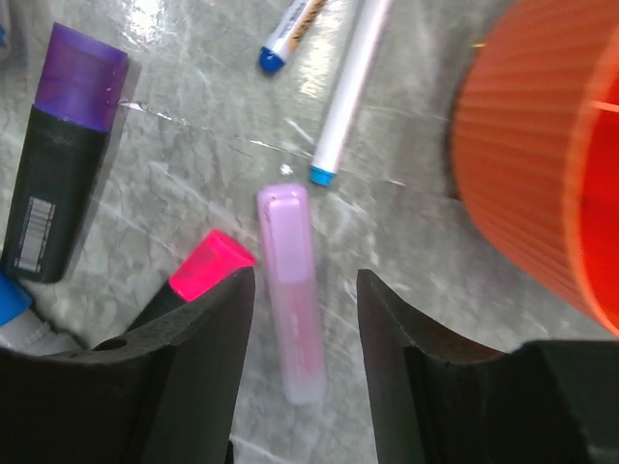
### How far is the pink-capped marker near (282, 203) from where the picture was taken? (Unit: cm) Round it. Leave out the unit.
17

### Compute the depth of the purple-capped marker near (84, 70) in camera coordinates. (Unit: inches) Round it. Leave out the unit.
6

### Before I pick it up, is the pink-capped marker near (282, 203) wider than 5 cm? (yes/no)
no

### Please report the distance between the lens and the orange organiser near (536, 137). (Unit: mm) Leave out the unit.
112

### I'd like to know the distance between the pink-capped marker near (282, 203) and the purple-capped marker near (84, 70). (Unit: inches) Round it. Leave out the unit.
4

